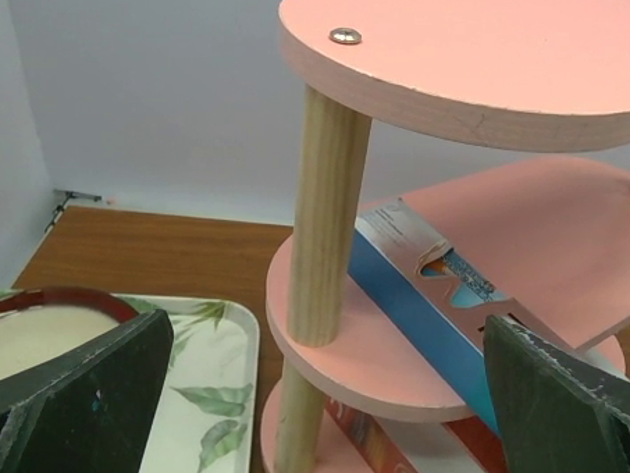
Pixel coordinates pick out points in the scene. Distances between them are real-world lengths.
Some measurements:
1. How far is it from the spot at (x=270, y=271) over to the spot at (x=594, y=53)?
They're about 22.0 cm apart.
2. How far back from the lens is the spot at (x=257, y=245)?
The camera is 67.3 cm from the spot at (x=257, y=245).
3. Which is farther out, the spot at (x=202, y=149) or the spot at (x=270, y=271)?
That's the spot at (x=202, y=149).
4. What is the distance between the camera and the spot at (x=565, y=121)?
Around 18.0 cm.
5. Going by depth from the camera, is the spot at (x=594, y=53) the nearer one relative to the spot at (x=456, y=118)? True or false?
false
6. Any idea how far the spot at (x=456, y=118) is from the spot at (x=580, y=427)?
approx 12.1 cm
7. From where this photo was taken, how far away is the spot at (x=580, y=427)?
8.5 cm, roughly.
